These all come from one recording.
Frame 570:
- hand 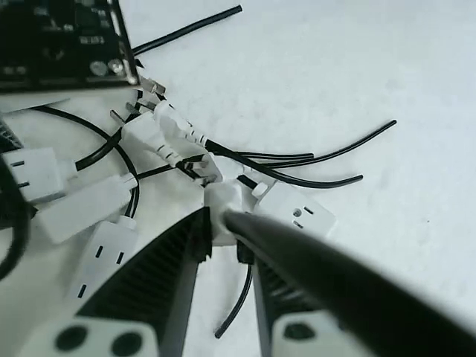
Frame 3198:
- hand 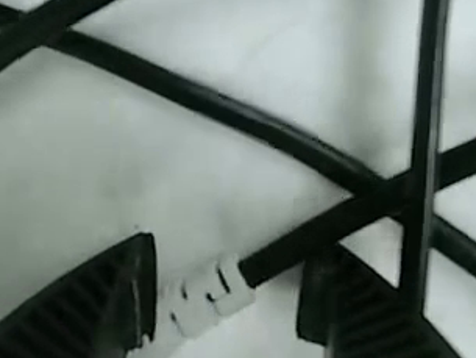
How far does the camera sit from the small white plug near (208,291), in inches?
Approximately 6.2 in.
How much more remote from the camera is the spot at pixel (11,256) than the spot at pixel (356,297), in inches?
Approximately 1.9 in.
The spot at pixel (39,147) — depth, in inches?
Approximately 6.2 in.
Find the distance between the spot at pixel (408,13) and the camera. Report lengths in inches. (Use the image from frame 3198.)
Approximately 5.6 in.
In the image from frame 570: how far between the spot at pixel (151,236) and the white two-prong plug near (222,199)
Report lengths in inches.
Approximately 4.1 in.
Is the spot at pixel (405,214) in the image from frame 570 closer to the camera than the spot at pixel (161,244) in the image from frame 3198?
Nope.
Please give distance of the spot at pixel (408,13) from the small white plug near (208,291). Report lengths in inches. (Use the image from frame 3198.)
Approximately 2.8 in.
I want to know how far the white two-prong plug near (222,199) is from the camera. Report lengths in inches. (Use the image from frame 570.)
Approximately 5.1 in.
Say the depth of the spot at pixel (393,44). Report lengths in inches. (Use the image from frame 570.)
Approximately 11.9 in.
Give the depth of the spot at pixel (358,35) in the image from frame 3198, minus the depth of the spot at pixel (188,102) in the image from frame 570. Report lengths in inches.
-4.2 in.
